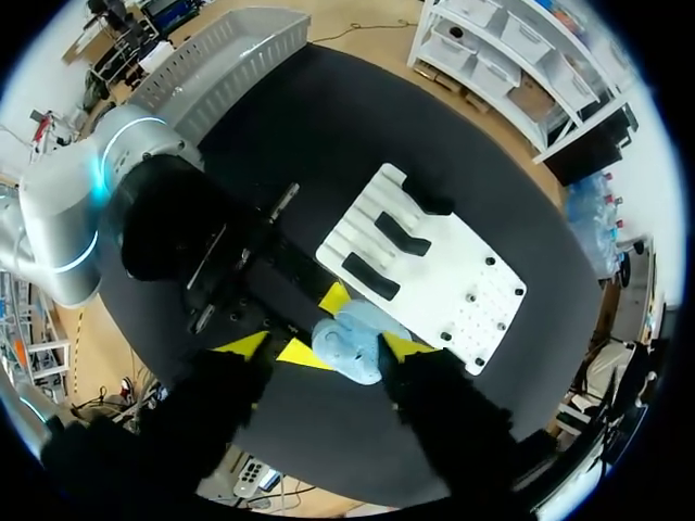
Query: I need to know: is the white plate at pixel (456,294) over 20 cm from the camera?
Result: Yes.
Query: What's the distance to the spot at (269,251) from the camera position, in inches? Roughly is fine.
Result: Around 6 in.
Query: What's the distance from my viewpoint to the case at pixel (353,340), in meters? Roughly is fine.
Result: Approximately 0.12 m.
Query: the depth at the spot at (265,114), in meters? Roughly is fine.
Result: Around 0.30 m.
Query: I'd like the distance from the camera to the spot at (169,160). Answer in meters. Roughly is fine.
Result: Around 0.10 m.
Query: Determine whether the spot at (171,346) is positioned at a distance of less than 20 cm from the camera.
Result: No.
